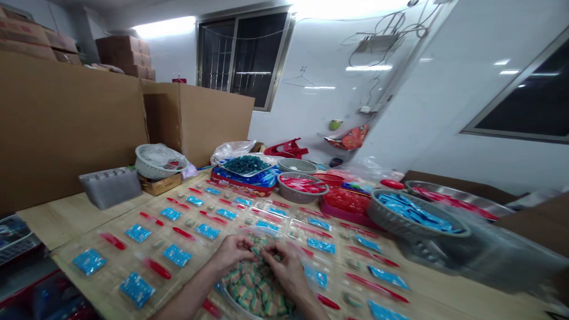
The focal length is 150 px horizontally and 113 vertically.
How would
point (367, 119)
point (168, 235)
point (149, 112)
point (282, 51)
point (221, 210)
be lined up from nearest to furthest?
1. point (168, 235)
2. point (221, 210)
3. point (149, 112)
4. point (282, 51)
5. point (367, 119)

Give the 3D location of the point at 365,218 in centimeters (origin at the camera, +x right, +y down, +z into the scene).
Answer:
(30.2, 31.0, 75.5)

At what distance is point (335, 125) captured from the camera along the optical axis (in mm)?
2140

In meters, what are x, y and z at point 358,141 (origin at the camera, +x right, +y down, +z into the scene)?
(0.756, -0.267, 2.021)

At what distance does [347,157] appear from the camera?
7.994 feet

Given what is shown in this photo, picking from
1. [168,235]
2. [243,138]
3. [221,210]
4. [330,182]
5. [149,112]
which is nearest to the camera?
[168,235]

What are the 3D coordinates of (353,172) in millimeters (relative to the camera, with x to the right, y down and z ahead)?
(408, 105, 1173)

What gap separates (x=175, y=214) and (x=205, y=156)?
0.506 metres

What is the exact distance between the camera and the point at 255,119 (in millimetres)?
2168

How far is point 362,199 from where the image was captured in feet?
2.843

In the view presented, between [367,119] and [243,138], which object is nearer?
[243,138]

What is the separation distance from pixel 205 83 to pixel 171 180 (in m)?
2.370

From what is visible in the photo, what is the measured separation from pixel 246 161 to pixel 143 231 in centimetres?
56.3

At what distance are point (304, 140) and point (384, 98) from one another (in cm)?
91.2

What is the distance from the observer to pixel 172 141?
0.637 m

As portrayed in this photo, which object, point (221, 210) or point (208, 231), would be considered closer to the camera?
point (208, 231)

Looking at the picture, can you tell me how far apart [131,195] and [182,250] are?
38.4cm

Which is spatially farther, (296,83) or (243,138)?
(296,83)

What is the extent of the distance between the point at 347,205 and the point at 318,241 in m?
0.269

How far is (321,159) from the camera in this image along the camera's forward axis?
2.456m

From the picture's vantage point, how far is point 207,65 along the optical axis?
1.953 metres

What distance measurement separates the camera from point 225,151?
84.7cm

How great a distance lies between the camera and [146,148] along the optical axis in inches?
17.87
